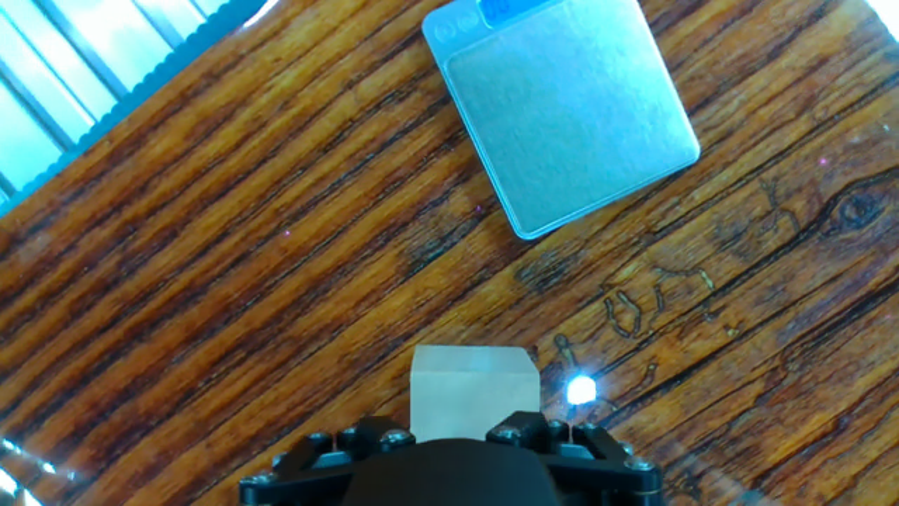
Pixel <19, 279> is 0 millimetres above the table.
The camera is 342 millimetres above the table.
